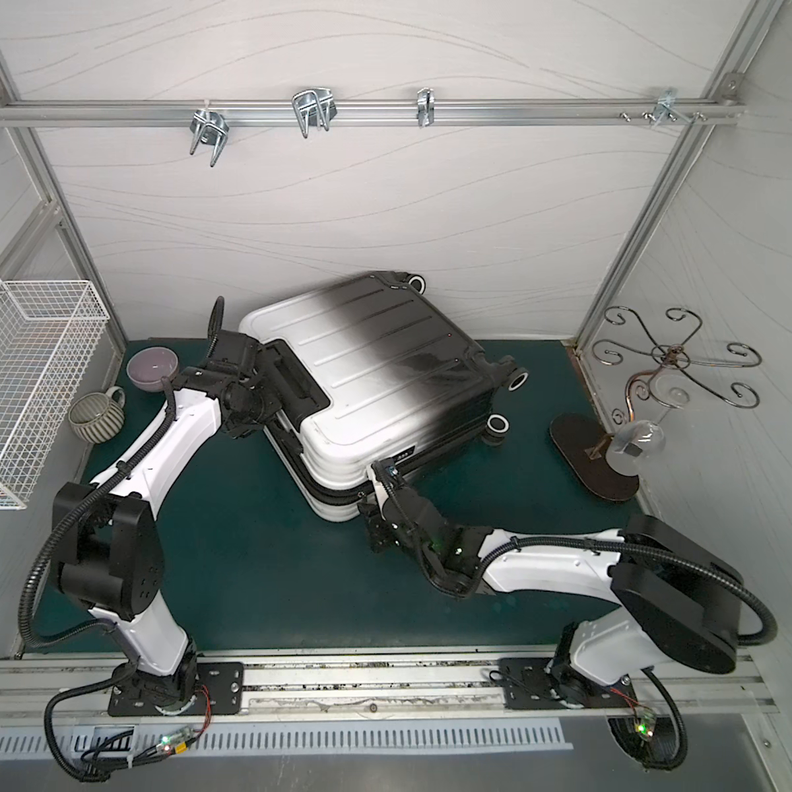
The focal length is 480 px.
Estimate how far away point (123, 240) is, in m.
1.04
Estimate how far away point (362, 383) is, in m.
0.85
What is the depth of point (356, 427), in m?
0.79
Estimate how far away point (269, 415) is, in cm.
80.6
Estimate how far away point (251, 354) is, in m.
0.73
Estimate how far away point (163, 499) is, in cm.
53.1
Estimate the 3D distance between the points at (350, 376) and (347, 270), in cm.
37.3
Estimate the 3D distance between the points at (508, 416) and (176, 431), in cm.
74.3
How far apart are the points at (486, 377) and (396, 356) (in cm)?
16.5
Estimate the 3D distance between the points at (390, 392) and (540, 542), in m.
0.35
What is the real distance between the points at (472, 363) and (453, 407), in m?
0.11
